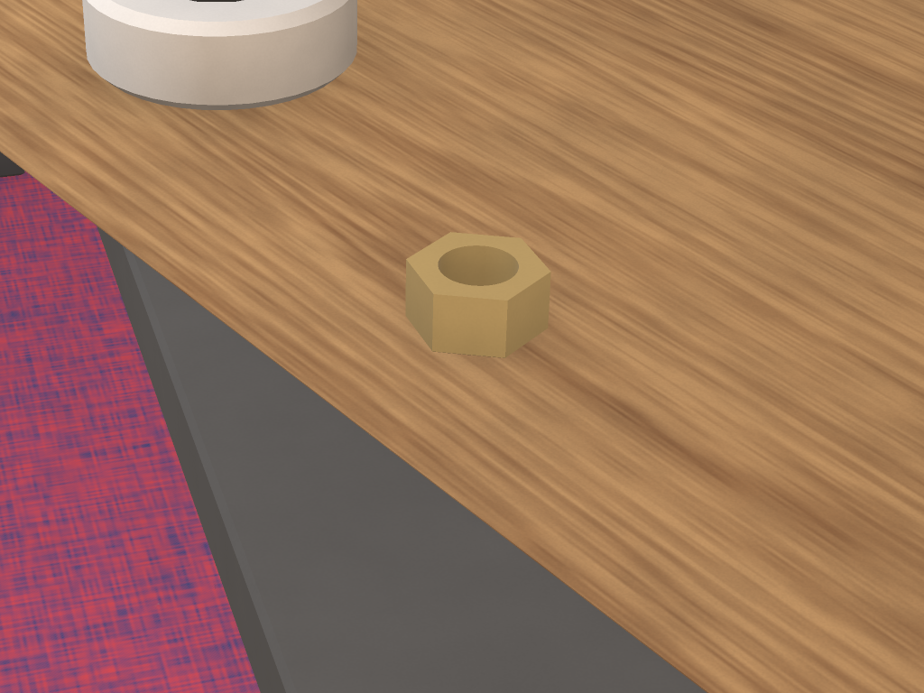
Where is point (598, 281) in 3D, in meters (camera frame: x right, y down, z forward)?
(0.044, -0.021, 0.676)

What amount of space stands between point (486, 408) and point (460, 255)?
0.062 m

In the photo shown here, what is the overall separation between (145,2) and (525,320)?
22.2 cm

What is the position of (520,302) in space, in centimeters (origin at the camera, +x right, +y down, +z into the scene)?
(1.7, -1.3, 63.1)

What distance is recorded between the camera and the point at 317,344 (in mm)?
640

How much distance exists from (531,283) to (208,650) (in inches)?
40.25

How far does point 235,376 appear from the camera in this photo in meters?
0.624

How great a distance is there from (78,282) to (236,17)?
1.333m

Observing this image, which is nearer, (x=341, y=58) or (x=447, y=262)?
(x=447, y=262)

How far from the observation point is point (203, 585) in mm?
1668

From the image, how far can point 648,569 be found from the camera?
0.550 metres

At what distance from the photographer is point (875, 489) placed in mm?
583

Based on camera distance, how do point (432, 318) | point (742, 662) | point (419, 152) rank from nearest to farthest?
point (742, 662) → point (432, 318) → point (419, 152)

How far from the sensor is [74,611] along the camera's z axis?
5.370ft

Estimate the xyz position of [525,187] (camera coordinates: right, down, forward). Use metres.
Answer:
(0.022, -0.055, 0.730)

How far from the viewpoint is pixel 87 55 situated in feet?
2.616

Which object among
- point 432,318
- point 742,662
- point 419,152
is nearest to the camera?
point 742,662

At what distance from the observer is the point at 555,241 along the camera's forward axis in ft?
2.290

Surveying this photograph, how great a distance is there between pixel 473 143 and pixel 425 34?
9.6cm

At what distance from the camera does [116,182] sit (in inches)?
28.54

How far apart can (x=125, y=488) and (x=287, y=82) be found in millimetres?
1047
